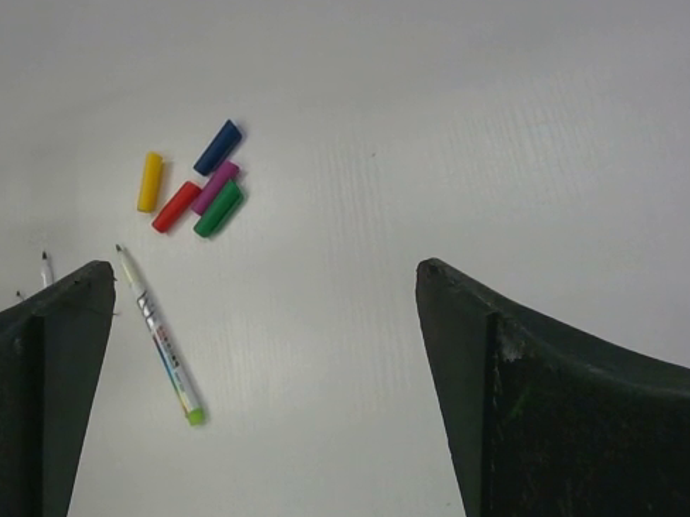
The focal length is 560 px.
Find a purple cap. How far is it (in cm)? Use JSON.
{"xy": [228, 170], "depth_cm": 36.8}
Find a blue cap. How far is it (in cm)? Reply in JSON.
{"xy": [228, 137], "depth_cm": 37.4}
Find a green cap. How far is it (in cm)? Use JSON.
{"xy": [228, 198], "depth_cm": 36.3}
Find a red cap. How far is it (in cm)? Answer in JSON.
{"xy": [188, 194], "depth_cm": 37.8}
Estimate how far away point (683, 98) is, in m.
0.283
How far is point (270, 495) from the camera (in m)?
0.317
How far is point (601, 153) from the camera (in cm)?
29.2
